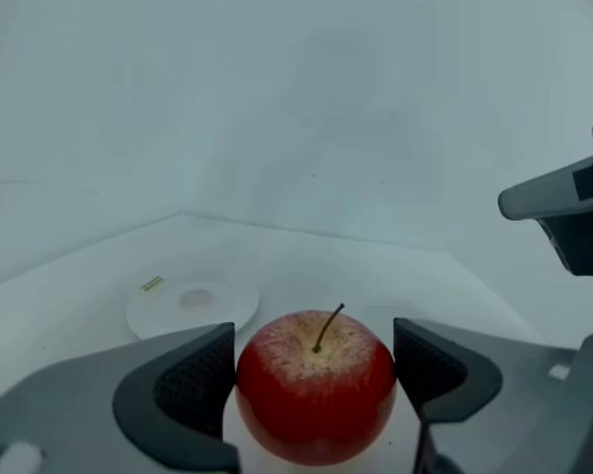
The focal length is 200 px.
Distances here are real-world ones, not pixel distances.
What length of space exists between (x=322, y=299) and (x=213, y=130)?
526mm

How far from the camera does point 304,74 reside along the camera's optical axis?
0.419 metres

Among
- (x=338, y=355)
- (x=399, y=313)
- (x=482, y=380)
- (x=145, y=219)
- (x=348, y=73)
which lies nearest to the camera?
(x=482, y=380)

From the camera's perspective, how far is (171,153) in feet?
1.707

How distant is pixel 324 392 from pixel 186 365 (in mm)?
56

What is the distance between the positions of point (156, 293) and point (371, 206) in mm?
476

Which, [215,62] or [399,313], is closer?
[399,313]

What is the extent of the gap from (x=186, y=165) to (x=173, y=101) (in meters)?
0.196

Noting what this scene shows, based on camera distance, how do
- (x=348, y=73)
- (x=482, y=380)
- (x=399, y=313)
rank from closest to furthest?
(x=482, y=380) < (x=399, y=313) < (x=348, y=73)

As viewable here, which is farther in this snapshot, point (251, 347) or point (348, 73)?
point (348, 73)

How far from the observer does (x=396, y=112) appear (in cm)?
40.3

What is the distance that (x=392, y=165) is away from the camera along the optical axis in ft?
1.459

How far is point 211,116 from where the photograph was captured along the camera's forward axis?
491 mm

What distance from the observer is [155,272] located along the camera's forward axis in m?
0.269

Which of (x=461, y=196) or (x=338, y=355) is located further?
(x=461, y=196)

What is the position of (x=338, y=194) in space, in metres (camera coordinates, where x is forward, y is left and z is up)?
(0.493, -0.107, 0.109)

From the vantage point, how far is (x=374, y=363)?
83 mm

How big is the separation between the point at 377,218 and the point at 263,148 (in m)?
0.350

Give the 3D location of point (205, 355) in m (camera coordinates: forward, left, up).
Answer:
(0.080, 0.042, -0.053)

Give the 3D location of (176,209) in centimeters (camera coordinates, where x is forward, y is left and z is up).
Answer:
(58.6, 37.9, 8.4)

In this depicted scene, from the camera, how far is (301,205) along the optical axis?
0.519 m

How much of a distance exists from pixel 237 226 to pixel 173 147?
0.317m

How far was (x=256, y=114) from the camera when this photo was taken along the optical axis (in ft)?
1.543
